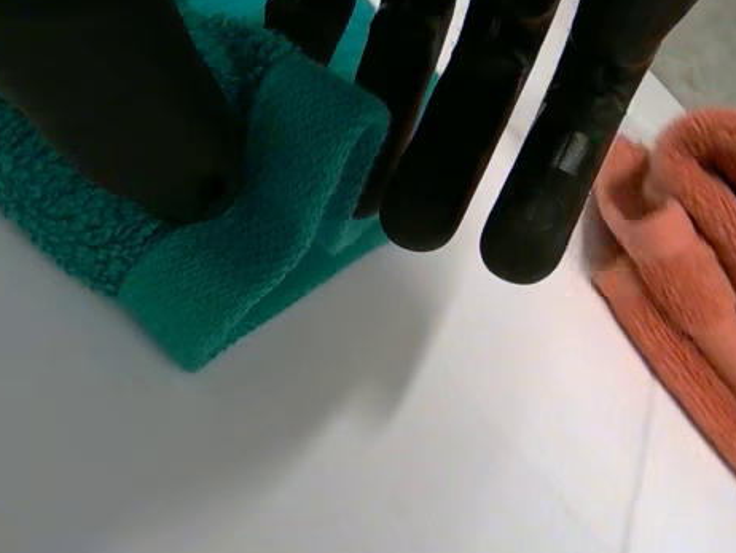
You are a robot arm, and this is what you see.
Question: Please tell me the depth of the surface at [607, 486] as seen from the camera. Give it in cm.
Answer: 18.8 centimeters

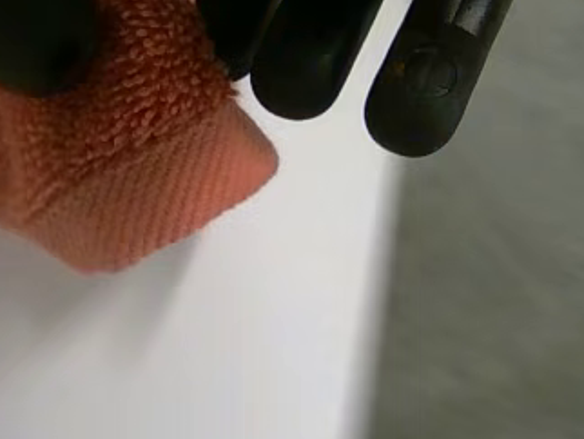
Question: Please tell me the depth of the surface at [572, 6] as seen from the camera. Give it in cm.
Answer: 64.2 centimeters

